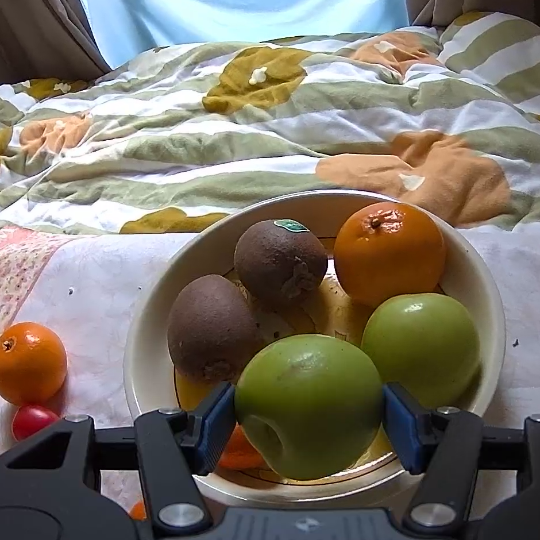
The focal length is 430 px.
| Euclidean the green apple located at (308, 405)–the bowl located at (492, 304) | 12.2 cm |
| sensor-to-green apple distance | 11.4 cm |
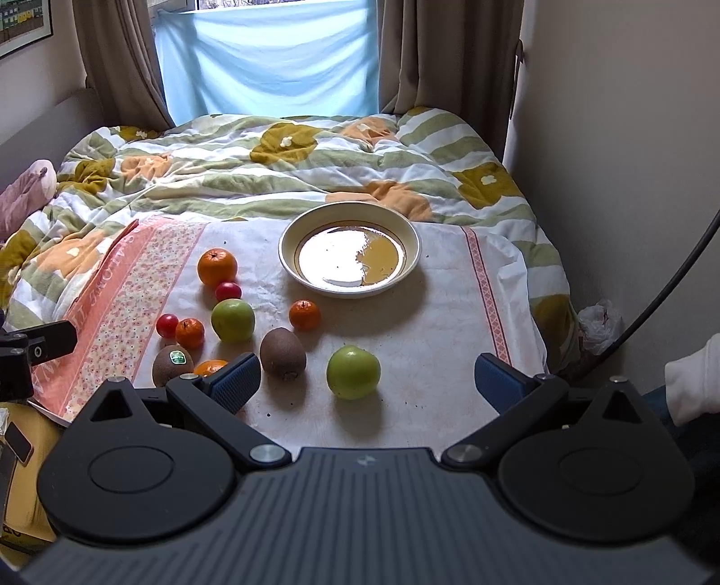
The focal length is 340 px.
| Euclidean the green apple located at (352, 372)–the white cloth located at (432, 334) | 12.7 cm |
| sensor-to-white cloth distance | 39.1 cm |
